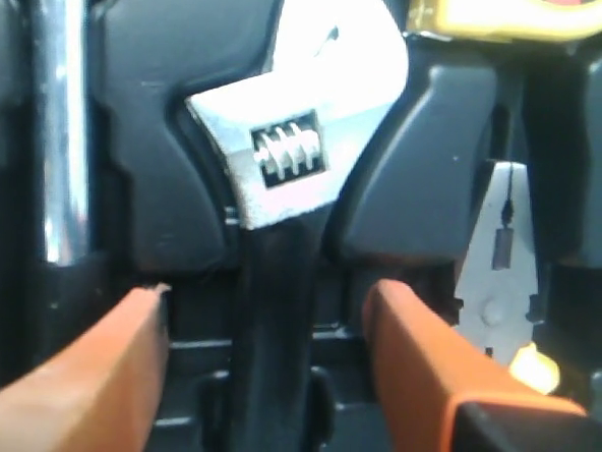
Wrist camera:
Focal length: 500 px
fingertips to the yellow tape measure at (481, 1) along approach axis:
1.9 cm
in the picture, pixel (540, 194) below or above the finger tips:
above
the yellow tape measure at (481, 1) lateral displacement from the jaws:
4.7 cm right
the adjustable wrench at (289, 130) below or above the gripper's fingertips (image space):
above
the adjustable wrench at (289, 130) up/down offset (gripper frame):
4.4 cm up
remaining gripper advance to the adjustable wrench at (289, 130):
0.8 cm
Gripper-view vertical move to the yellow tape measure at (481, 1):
up
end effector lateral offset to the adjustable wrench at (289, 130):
0.4 cm right
